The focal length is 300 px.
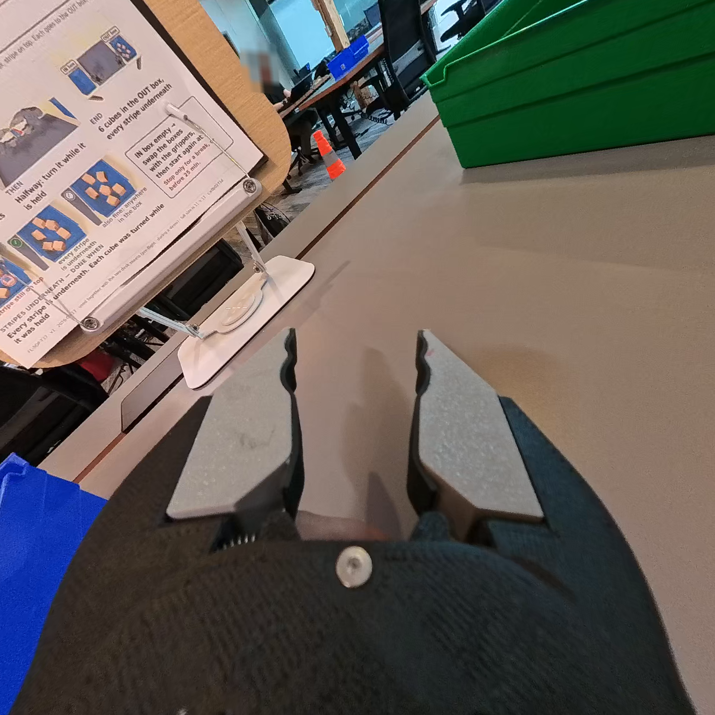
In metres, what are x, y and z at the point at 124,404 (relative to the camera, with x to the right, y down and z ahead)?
(-0.359, 0.073, 0.463)

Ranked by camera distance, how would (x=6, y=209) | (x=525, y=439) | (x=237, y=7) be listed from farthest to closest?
(x=237, y=7) → (x=6, y=209) → (x=525, y=439)

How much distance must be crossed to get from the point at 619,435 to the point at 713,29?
0.794 feet

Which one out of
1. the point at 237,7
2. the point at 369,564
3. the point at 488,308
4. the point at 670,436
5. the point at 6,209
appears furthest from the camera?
the point at 237,7

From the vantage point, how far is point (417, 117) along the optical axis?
0.59 m

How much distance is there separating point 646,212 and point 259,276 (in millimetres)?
453

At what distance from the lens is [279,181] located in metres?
0.32

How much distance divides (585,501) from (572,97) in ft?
1.05

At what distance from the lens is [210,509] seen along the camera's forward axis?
0.202 ft

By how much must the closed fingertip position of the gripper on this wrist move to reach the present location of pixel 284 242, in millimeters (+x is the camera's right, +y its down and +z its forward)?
(-132, -194, 391)

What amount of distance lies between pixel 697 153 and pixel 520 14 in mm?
288

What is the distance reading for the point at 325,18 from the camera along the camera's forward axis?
4.44m

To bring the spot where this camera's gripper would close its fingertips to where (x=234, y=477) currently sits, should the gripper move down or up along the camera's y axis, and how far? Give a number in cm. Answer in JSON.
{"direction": "down", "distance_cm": 4.2}

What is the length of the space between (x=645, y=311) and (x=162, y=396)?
1.672 ft

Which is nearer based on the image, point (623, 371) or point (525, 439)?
point (525, 439)

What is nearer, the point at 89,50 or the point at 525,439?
the point at 525,439

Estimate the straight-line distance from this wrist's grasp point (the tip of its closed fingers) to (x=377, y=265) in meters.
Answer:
0.20

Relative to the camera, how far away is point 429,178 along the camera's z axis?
1.305 feet

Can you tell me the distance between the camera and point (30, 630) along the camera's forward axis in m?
0.13

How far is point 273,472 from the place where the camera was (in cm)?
6.9

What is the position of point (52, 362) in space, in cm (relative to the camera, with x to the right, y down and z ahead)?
(-27.7, 0.5, 27.3)

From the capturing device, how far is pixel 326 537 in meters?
0.17

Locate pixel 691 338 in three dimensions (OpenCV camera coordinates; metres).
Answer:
(0.158, -0.009, 0.142)

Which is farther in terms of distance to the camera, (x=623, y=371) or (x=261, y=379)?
(x=623, y=371)

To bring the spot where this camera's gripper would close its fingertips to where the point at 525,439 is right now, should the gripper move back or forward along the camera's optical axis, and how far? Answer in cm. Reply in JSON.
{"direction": "back", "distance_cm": 7.5}

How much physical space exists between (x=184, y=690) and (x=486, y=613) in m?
0.04

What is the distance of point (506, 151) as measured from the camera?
310mm
